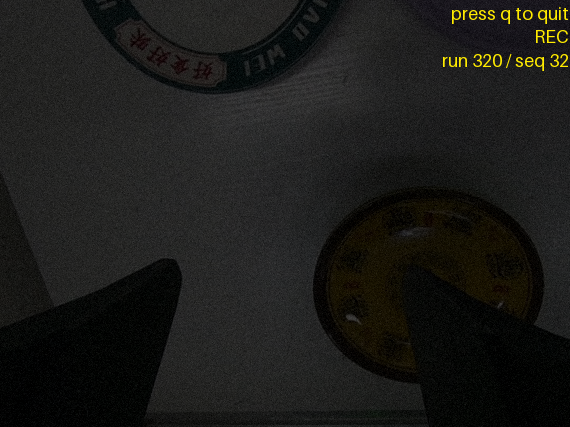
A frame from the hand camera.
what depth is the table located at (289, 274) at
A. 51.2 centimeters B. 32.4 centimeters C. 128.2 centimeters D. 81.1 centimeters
B. 32.4 centimeters
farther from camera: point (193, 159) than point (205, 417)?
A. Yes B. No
B. No
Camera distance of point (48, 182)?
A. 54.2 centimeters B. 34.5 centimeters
B. 34.5 centimeters
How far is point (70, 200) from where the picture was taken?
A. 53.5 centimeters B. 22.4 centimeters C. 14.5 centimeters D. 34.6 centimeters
D. 34.6 centimeters
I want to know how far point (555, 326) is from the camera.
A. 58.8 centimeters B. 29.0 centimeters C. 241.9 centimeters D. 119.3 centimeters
B. 29.0 centimeters
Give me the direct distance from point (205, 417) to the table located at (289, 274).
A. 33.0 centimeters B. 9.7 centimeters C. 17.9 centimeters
C. 17.9 centimeters
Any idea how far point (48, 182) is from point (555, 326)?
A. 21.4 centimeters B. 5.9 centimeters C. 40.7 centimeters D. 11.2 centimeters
C. 40.7 centimeters
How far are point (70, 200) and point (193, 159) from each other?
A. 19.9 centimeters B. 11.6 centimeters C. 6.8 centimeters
B. 11.6 centimeters
